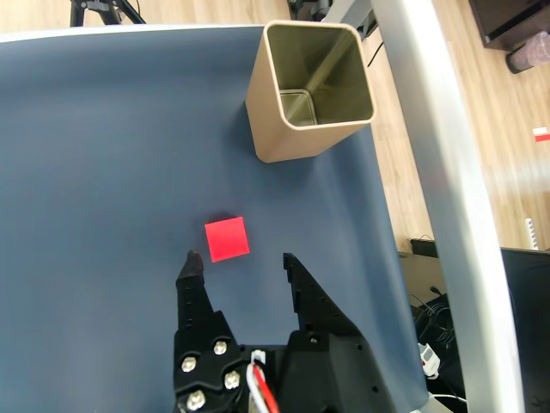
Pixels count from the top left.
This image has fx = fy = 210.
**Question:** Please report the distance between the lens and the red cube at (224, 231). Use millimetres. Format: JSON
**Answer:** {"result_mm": 190}

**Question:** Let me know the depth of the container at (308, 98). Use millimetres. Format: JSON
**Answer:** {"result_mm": 221}

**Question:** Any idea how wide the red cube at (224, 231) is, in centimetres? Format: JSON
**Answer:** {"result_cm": 3.4}

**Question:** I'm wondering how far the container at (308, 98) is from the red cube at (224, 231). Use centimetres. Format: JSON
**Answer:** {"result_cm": 16.1}

